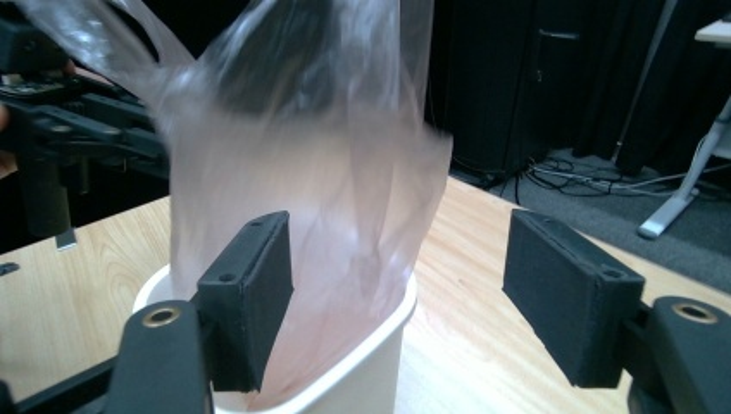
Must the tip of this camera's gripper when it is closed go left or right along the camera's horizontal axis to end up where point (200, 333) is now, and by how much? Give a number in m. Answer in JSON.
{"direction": "left", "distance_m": 0.035}

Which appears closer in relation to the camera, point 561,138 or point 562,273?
point 562,273

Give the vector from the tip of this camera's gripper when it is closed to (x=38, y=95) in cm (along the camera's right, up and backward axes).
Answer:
(-19.5, 7.0, -10.0)

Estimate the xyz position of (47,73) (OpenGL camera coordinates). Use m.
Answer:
(-0.199, 0.084, -0.234)

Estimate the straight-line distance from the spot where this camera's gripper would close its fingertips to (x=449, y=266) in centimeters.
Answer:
34.2

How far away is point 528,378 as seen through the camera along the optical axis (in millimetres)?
318

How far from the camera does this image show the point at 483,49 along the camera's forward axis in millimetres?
1481

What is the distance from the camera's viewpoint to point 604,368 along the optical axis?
70mm

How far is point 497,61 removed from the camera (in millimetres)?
1472

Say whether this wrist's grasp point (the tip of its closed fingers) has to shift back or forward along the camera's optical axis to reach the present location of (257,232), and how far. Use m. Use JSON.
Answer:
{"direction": "back", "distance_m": 0.028}

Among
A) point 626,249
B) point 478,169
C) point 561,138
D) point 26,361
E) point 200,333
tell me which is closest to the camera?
point 200,333

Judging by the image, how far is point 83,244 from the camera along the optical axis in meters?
0.497

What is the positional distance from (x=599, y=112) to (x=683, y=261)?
2.936 feet

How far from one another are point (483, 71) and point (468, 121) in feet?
0.740

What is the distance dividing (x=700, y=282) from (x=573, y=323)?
5.389 ft

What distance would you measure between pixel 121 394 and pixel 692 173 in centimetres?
205.2

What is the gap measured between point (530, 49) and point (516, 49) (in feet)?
0.162

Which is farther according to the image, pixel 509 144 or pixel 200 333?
pixel 509 144

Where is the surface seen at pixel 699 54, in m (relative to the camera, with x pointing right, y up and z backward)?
(1.424, 0.649, -1.589)

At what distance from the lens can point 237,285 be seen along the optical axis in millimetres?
64

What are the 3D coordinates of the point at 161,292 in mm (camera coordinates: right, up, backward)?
(-113, -48, -208)

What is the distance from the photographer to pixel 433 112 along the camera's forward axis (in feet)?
5.547

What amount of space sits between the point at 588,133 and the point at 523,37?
2.938 feet

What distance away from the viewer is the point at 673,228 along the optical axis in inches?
59.67

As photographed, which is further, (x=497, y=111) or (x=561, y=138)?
(x=561, y=138)

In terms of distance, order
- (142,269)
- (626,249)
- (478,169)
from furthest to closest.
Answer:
(478,169)
(626,249)
(142,269)

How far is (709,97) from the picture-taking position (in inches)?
64.49
